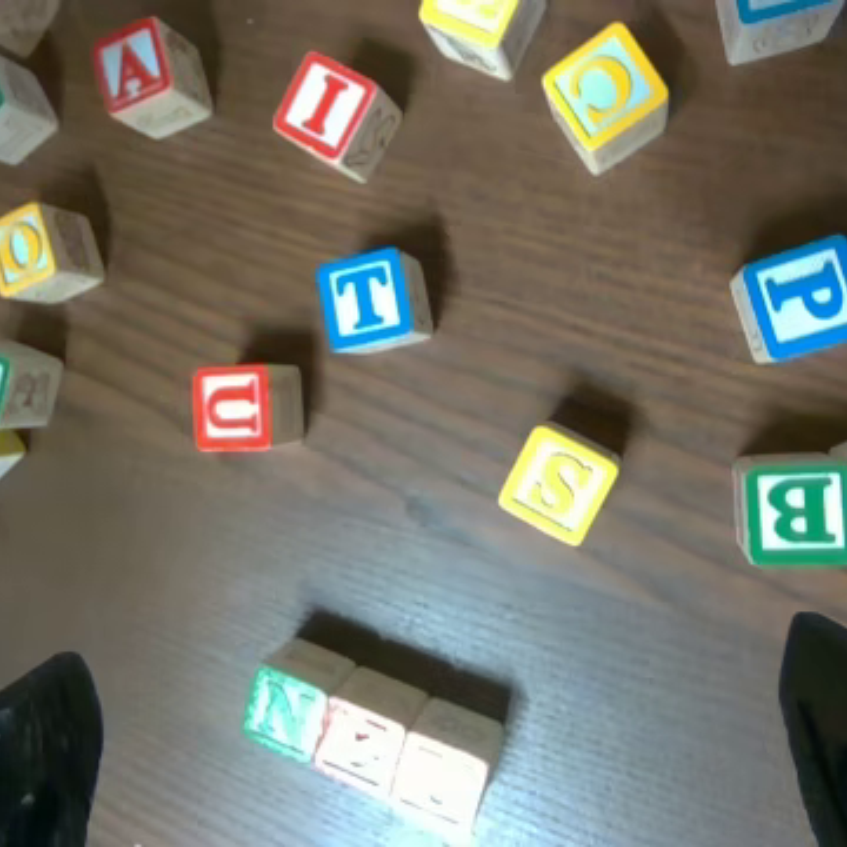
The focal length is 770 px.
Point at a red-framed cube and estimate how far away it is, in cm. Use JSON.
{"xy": [248, 396], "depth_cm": 27.3}
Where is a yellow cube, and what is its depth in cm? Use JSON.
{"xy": [561, 478], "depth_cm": 24.4}
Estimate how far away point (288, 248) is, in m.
0.298
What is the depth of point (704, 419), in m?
0.259
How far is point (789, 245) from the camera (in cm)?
24.9
